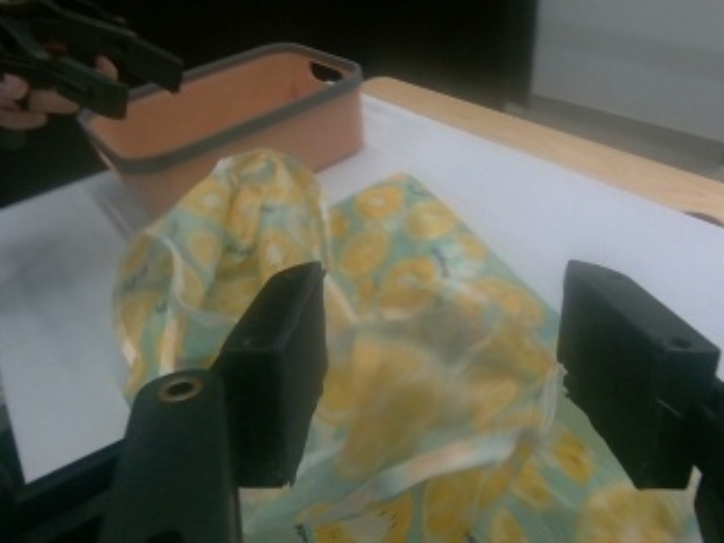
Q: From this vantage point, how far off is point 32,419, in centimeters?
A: Roughly 35.3 centimeters.
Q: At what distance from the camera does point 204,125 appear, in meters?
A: Roughly 0.634 meters.
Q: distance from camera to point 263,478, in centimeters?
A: Roughly 7.5 centimeters.
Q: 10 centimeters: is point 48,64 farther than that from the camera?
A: Yes.
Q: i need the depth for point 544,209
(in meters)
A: Roughly 0.433 meters.
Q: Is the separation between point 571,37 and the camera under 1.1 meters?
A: No.
